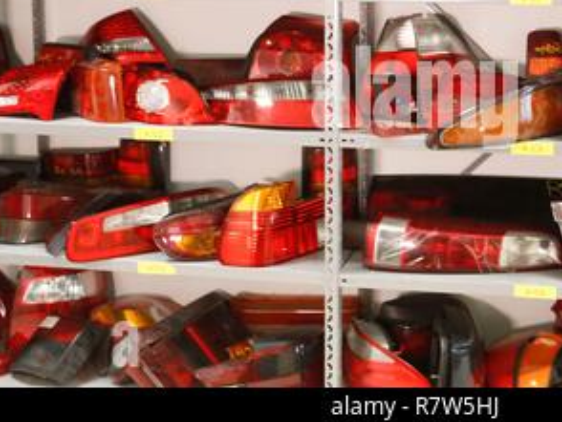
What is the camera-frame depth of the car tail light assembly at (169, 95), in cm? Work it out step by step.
Edges: (124, 102), (210, 107)
Actual size across the line of sight ≈ 26.1 cm
Apparent size = √((210 − 124)² + (107 − 102)²) = 86 px
Focal length ≈ 940 px
Distance = focal length × actual size / apparent size = 940 × 26.1 / 86 = 285.3 cm
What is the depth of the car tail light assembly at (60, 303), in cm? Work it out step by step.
Edges: (8, 332), (111, 274)
Actual size across the line of sight ≈ 38.6 cm
Apparent size = √((111 − 8)² + (332 − 274)²) = 118 px
Distance = focal length × actual size / apparent size = 940 × 38.6 / 118 = 307.5 cm
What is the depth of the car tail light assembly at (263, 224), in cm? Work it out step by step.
Edges: (222, 226), (322, 226)
Actual size across the line of sight ≈ 30.0 cm
Apparent size = 322 − 222 = 100 px
Distance = focal length × actual size / apparent size = 940 × 30.0 / 100 = 282.0 cm
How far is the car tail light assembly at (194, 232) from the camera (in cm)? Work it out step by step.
Edges: (155, 226), (234, 200)
Actual size across the line of sight ≈ 25.4 cm
Apparent size = √((234 − 155)² + (226 − 200)²) = 83 px
Distance = focal length × actual size / apparent size = 940 × 25.4 / 83 = 287.7 cm
